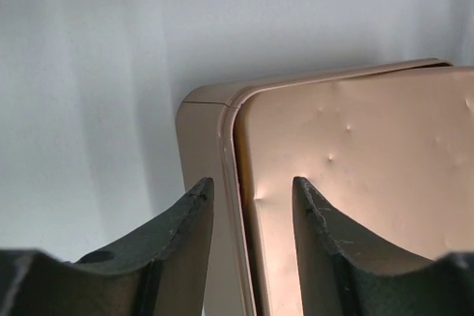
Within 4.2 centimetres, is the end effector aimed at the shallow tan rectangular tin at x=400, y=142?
Nope.

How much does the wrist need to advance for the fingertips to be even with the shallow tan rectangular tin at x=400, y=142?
Approx. 5.3 centimetres.

